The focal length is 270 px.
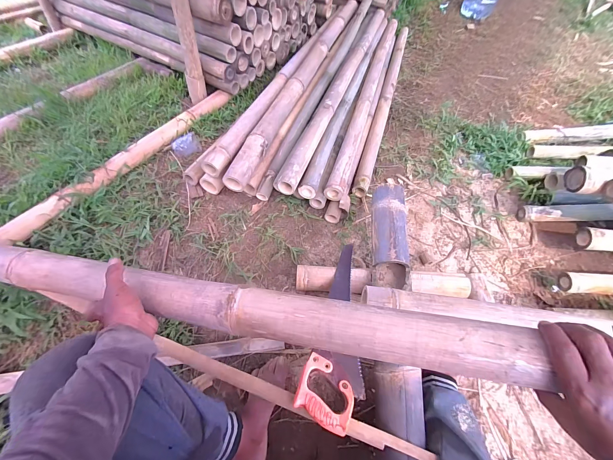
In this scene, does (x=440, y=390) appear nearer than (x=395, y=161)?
Yes

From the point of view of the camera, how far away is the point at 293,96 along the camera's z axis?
3.729 ft

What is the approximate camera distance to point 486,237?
1.013m

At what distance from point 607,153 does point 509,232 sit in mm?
676

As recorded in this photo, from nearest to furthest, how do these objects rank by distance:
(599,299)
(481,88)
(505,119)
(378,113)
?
1. (599,299)
2. (378,113)
3. (505,119)
4. (481,88)

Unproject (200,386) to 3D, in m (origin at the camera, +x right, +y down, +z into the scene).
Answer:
(-0.254, 0.375, 0.648)

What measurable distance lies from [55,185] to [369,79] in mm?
1385

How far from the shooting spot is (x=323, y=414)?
0.501 meters

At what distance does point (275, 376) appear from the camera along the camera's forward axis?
2.060 feet

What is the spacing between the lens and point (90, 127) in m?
1.084

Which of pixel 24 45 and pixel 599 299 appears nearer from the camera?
pixel 599 299

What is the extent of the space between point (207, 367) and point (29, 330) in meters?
0.515

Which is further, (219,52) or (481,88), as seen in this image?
(481,88)

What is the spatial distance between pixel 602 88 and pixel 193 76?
256.2cm

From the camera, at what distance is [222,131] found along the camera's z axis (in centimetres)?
118.0

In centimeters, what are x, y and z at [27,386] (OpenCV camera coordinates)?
(-34.6, 19.3, 33.4)

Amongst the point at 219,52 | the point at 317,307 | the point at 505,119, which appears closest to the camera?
the point at 317,307

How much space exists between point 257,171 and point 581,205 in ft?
4.049

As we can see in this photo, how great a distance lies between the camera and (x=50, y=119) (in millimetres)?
1100

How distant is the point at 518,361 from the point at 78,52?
2272 mm

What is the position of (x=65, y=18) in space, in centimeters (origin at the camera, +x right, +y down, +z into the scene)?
(-141.1, -123.8, 157.8)

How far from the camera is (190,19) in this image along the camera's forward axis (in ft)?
3.433

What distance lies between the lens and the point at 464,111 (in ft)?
4.832
